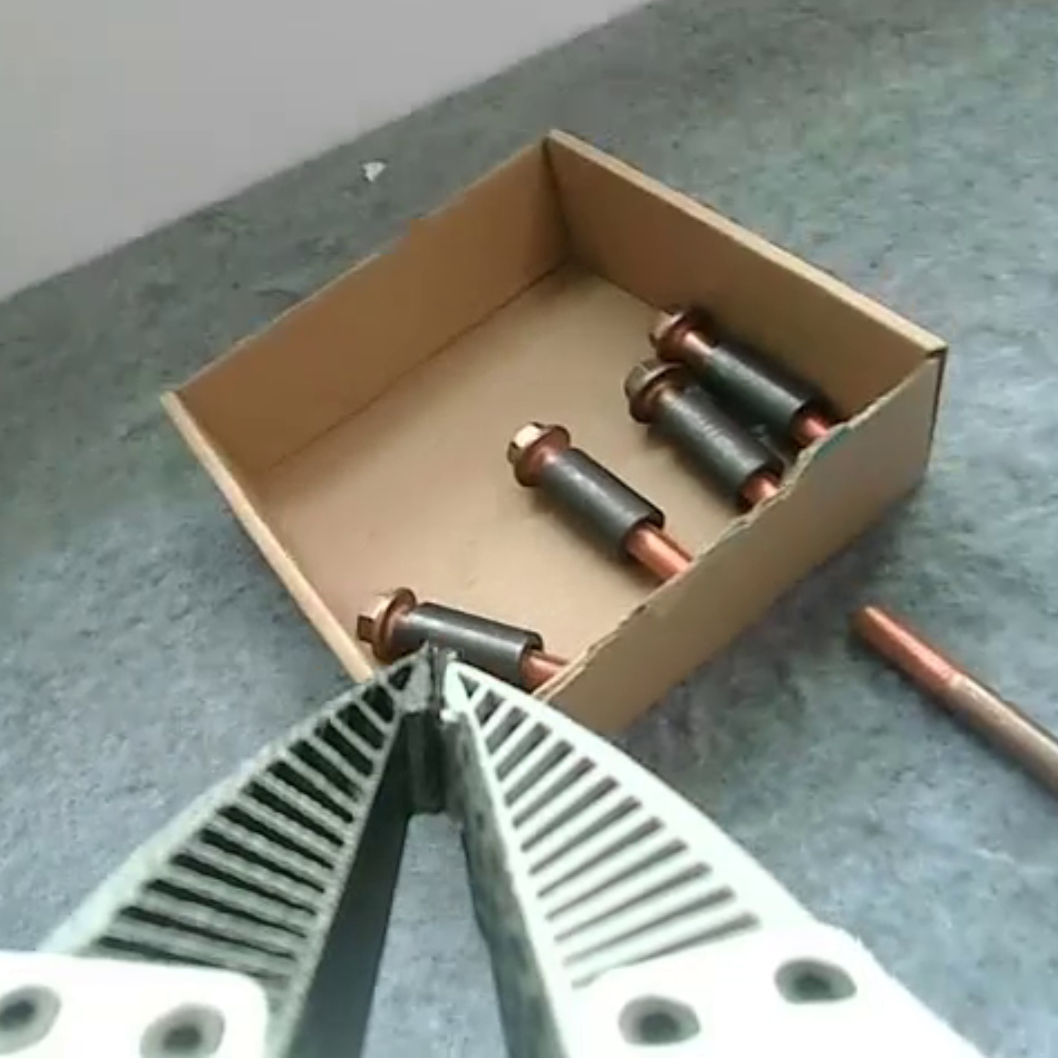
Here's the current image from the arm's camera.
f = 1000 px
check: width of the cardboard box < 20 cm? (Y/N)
Y
